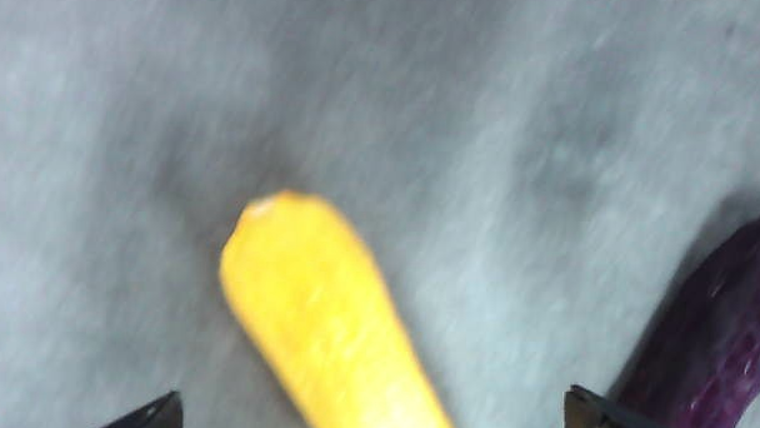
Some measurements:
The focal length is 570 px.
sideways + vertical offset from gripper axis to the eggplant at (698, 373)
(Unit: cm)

11.9 to the right, 3.0 down

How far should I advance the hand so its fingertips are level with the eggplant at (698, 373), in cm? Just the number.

7.2

